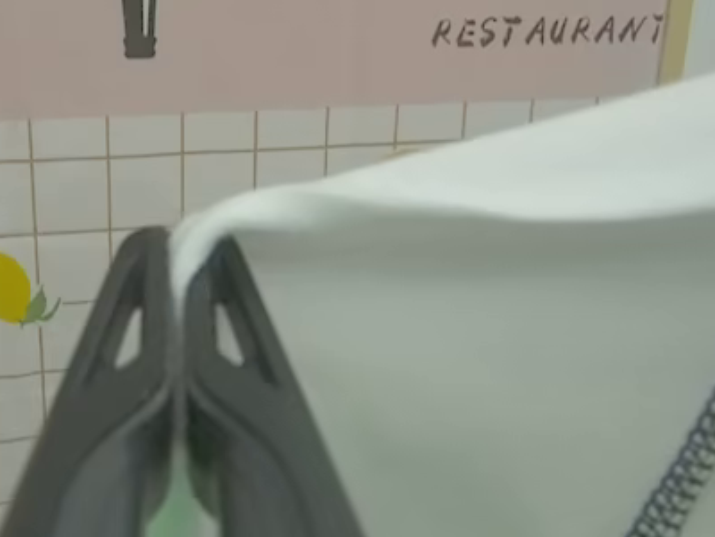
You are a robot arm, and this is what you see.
1. Is pixel x=120, y=8 more in the foreground than pixel x=597, y=59?
Yes
2. Guess how far pixel x=361, y=92 is from the lens. Answer in millimetres. Tell me briefly.
Roughly 593mm from the viewpoint.
3. How far from the camera would you say pixel x=227, y=72 is, in millimetres? Tell me briefly.
That's 552mm.
4. What's the camera's distance to pixel x=61, y=17, in millimetres? Tell me briefly.
499mm, roughly.
